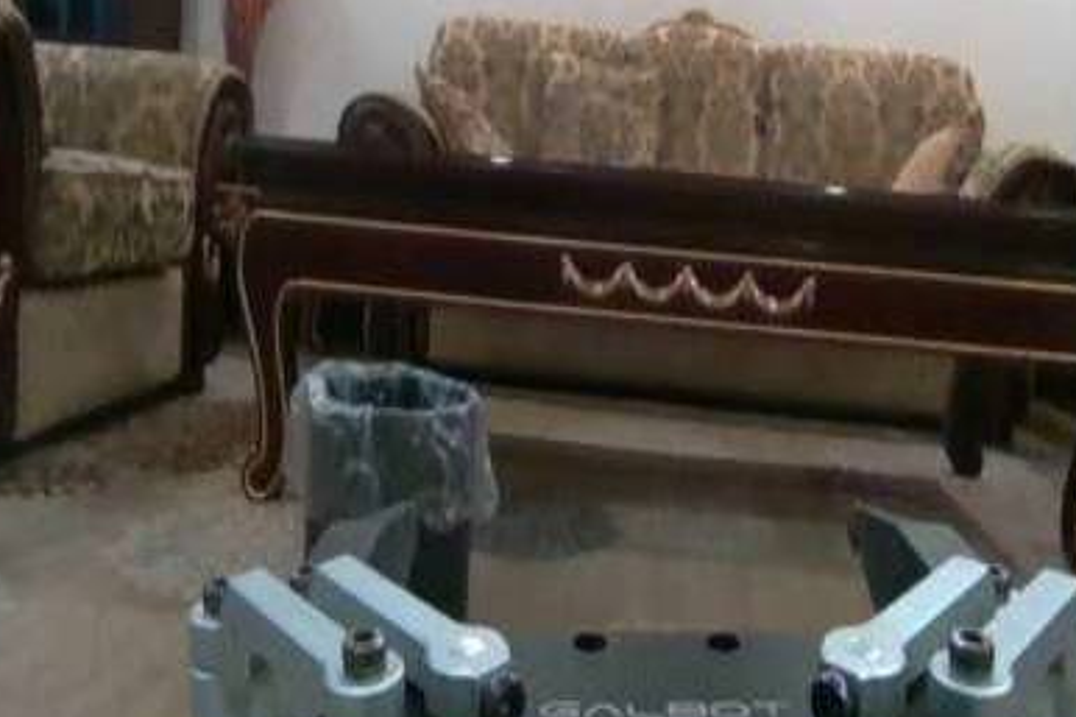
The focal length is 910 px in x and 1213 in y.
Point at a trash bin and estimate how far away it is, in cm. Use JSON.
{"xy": [386, 433], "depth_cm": 106.5}
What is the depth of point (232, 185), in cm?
233.9
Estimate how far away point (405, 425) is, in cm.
107.3
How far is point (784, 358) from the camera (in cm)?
268.3
